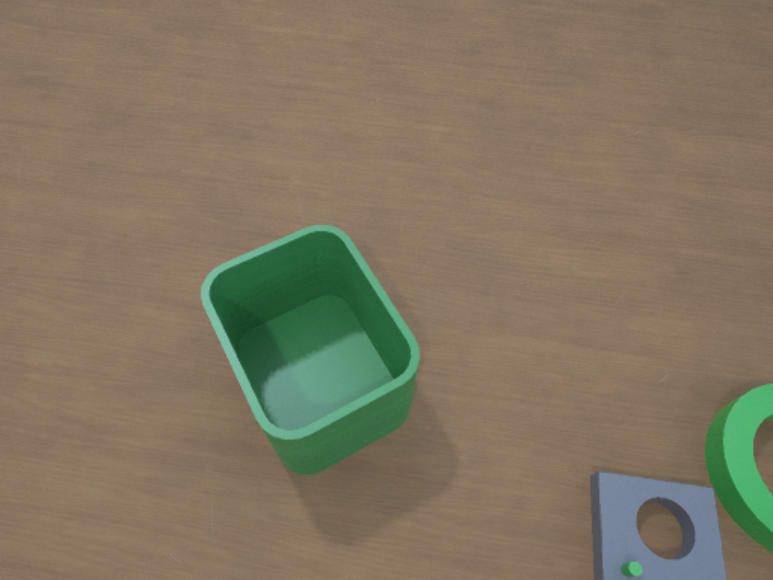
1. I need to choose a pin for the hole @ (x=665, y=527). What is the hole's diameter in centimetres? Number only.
4
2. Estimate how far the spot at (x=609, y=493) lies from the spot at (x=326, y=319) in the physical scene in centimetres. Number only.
23
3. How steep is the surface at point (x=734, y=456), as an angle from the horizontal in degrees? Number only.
1
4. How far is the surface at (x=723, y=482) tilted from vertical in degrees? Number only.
1
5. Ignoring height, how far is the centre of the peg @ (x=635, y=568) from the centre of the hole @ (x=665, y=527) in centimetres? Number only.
4
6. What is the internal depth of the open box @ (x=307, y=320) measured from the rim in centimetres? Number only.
9
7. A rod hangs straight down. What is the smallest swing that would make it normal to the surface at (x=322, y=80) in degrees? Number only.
0
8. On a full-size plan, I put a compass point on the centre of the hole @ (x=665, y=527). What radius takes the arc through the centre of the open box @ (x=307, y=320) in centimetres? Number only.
25
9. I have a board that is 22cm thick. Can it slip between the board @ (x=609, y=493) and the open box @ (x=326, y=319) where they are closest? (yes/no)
no
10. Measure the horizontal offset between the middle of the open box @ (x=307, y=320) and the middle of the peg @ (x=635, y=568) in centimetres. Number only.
23
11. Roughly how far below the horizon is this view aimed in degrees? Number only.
60
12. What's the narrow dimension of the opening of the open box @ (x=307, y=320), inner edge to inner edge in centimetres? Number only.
9
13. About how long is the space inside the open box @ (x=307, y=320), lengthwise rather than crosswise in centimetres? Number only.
11
